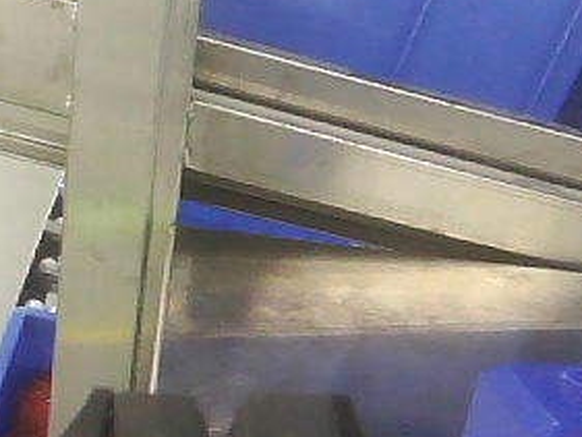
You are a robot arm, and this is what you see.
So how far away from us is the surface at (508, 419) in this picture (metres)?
0.31 metres
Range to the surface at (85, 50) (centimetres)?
52 centimetres
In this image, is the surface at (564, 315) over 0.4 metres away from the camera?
yes
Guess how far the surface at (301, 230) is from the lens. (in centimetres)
61 centimetres
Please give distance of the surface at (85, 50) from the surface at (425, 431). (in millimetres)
256 millimetres
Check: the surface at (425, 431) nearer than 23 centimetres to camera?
no
